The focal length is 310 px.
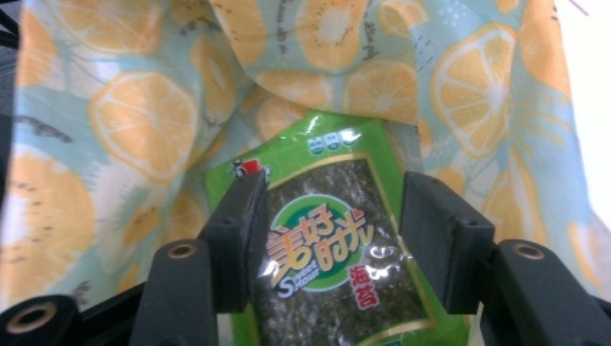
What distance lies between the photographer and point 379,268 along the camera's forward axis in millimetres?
154

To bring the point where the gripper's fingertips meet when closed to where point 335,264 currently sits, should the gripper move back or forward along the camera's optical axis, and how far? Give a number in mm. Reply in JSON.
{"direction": "forward", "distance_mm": 45}

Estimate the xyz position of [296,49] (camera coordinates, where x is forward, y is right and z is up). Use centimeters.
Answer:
(16.1, -0.4, 6.4)

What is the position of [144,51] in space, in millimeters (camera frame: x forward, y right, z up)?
(148, -76, 59)

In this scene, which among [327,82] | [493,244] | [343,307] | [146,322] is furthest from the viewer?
[327,82]

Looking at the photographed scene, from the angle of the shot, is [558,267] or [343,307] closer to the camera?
[558,267]

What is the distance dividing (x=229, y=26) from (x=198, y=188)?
9.1 cm

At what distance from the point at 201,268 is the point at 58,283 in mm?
59

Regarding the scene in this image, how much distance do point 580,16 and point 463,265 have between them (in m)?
0.275

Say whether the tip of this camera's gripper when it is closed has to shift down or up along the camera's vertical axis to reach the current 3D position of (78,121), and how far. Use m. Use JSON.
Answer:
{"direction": "up", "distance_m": 0.026}

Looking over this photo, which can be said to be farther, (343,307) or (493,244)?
(343,307)

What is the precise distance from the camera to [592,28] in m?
0.230

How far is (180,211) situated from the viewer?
182 mm

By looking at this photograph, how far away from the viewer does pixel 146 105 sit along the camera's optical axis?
0.144 m

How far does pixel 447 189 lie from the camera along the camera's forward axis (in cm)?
8.8

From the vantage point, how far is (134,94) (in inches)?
5.56

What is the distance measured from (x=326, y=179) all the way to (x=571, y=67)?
19.7 centimetres

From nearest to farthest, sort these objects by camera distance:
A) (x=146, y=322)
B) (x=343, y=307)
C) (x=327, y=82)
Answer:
(x=146, y=322), (x=343, y=307), (x=327, y=82)

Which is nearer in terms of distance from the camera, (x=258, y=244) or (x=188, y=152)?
(x=258, y=244)

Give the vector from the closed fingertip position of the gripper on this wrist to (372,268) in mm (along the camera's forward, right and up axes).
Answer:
(42, 25, -39)

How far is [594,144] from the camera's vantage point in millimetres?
194

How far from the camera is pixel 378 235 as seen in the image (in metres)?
0.161

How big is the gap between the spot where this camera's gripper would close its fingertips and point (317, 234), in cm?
5.6

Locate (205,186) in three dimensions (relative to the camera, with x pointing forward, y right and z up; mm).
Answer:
(182, -57, -7)

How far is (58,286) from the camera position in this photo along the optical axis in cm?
8.9

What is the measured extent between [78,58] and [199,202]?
9.6 cm

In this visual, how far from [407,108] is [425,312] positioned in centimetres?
10.3
